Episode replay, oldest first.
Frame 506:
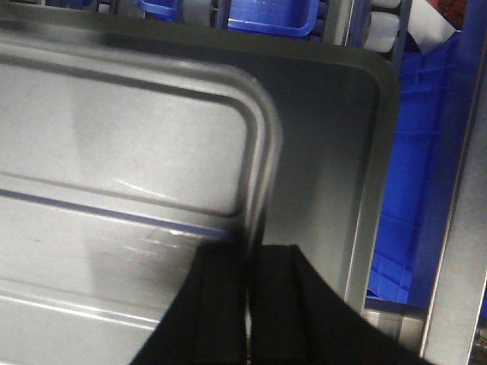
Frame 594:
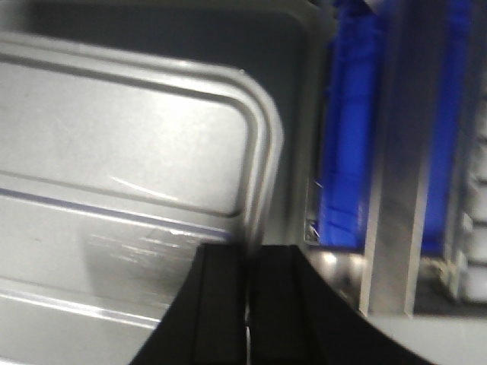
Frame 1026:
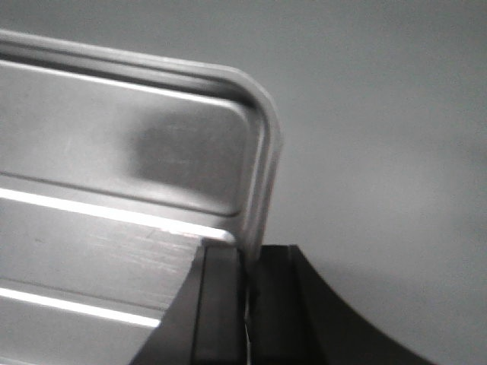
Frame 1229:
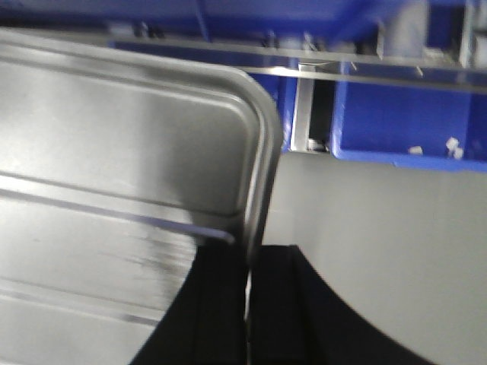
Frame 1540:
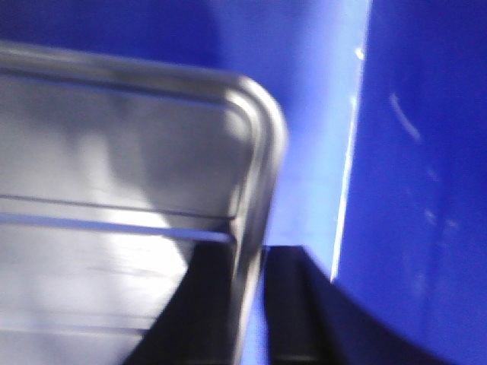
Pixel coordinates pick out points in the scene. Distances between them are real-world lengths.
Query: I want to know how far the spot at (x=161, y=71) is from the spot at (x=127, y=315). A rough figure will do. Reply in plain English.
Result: Between the spot at (x=161, y=71) and the spot at (x=127, y=315), the distance is 3 in.
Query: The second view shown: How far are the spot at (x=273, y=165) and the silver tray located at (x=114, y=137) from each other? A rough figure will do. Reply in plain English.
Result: The distance of the spot at (x=273, y=165) from the silver tray located at (x=114, y=137) is about 2 in.
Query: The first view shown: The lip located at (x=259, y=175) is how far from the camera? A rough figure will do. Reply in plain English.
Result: The lip located at (x=259, y=175) sits 5 in from the camera.
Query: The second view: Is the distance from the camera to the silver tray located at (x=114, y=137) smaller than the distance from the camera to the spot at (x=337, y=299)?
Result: nope
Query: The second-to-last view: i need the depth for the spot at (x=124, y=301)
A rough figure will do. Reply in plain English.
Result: In camera coordinates, the spot at (x=124, y=301) has a depth of 5 in.
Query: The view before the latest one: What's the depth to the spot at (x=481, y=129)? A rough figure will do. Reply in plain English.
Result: Looking through the camera, the spot at (x=481, y=129) is about 31 in away.
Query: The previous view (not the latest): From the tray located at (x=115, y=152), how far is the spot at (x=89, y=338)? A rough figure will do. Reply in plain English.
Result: The vector from the tray located at (x=115, y=152) to the spot at (x=89, y=338) has a length of 3 in.
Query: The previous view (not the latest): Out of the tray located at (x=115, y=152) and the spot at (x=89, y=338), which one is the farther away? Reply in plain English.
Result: For the tray located at (x=115, y=152) versus the spot at (x=89, y=338), the deeper object is the spot at (x=89, y=338).
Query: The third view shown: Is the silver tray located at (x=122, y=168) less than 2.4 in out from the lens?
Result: nope
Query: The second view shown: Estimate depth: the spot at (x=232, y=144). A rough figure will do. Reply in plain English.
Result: The camera is separated from the spot at (x=232, y=144) by 5 in.
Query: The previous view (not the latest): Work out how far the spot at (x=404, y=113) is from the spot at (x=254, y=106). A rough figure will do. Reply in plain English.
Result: The spot at (x=254, y=106) lies at a distance from the spot at (x=404, y=113) of about 33 in.
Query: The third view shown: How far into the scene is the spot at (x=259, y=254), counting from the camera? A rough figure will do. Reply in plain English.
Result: The spot at (x=259, y=254) has a depth from the camera of 4 in.
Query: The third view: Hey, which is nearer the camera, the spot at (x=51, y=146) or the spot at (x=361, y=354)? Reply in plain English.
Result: Of the spot at (x=51, y=146) and the spot at (x=361, y=354), nearest the camera position is the spot at (x=361, y=354).
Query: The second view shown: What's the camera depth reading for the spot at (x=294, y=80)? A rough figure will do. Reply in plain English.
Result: Looking through the camera, the spot at (x=294, y=80) is about 12 in away.
